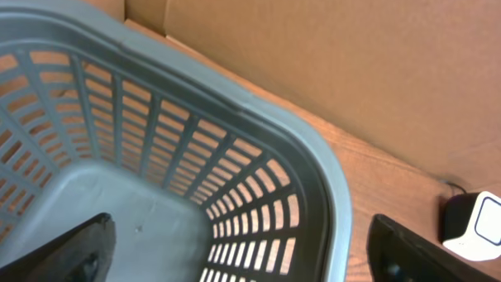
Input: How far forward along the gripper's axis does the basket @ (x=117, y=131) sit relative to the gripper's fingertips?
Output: 191 mm
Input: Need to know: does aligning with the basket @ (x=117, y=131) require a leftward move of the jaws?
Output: yes
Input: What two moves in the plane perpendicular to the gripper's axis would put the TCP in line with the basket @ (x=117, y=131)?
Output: 130 mm to the left / 54 mm down
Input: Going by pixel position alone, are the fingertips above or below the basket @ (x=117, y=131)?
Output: below
